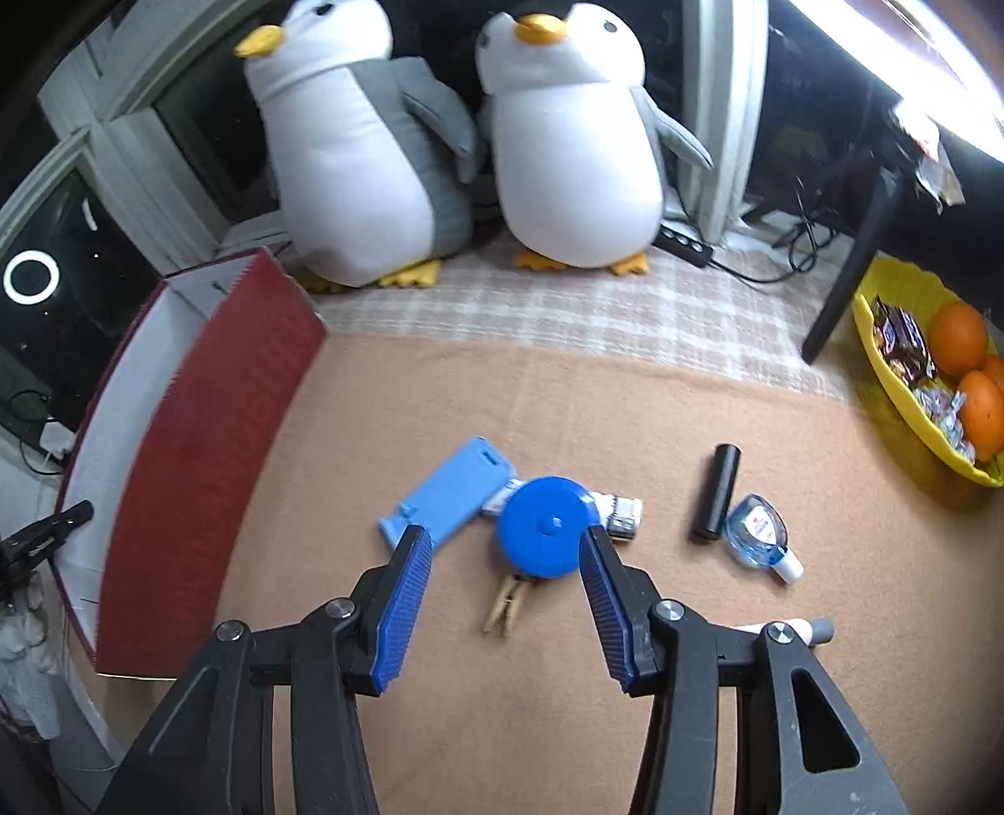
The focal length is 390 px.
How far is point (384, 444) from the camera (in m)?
0.242
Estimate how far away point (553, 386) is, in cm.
23.9
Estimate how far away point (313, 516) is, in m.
0.228
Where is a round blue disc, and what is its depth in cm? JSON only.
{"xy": [541, 525], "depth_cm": 17.9}
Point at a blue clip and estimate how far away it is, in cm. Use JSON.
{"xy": [455, 493], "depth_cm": 20.8}
